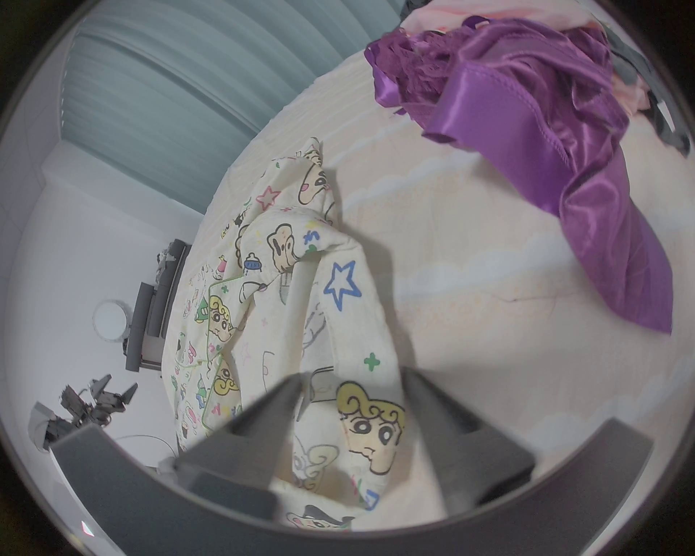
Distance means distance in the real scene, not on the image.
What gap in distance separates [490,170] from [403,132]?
9.1cm

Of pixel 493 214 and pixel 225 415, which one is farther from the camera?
pixel 225 415

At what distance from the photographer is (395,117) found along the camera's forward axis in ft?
0.491

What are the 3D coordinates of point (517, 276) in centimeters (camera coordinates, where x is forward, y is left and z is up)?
(6.3, -7.3, 0.1)

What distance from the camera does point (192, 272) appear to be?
562 mm

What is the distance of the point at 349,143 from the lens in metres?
0.179

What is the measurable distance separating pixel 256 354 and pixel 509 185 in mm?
207

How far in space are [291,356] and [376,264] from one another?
0.078m

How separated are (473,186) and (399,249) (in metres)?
0.057

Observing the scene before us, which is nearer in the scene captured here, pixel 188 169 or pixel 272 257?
pixel 272 257

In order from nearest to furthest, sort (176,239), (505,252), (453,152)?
(505,252) → (453,152) → (176,239)

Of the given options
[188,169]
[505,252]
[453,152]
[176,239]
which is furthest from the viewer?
[176,239]

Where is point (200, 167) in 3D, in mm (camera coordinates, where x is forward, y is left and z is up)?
(1381, 1441, 1089)

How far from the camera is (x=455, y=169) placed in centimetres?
9.6

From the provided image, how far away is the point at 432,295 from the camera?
3.30 inches

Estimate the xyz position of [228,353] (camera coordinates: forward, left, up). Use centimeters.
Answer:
(16.8, 12.3, -7.9)

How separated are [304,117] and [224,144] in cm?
145.9

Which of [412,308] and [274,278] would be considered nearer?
[412,308]

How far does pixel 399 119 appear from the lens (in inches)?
5.69

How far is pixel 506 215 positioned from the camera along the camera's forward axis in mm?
72

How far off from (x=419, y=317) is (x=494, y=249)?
4.8cm

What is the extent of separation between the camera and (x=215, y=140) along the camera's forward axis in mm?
1156

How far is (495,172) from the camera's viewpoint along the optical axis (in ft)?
0.261
